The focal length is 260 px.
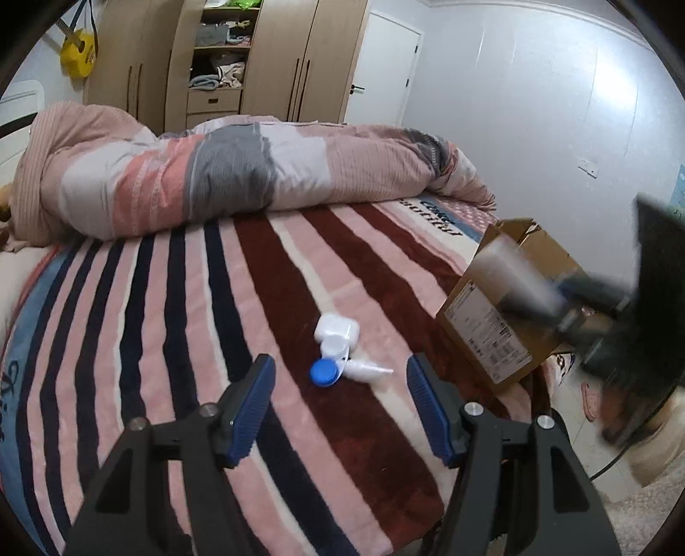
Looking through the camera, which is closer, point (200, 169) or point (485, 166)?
point (200, 169)

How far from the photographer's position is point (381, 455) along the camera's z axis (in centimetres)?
21.9

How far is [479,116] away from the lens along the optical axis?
5.744 ft

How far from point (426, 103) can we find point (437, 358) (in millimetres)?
2956

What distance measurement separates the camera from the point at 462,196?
894 millimetres

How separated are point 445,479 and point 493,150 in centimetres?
241.5

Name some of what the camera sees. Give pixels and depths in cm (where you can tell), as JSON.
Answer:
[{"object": "small white bottle", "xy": [366, 370], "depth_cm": 28.0}, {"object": "open cardboard box", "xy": [492, 338], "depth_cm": 28.3}, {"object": "wardrobe", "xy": [223, 60]}, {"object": "white earbud case", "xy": [336, 330], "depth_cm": 31.0}]

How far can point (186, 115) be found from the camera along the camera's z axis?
1330mm

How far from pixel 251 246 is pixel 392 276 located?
24.9 cm

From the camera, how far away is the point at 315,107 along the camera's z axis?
1.725 m

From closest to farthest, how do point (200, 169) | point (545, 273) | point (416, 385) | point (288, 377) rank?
point (416, 385)
point (288, 377)
point (545, 273)
point (200, 169)

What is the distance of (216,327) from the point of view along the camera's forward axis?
29.1 cm

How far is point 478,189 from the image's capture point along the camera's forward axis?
872mm

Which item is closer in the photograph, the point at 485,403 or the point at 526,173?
the point at 485,403

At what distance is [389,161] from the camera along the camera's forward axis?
2.195 ft

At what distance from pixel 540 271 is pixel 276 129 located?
2.837 ft

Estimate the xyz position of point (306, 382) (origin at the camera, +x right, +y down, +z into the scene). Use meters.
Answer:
(-0.038, 0.100, 0.267)

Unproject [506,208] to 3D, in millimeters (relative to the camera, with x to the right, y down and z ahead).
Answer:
(1383, -679, 1815)
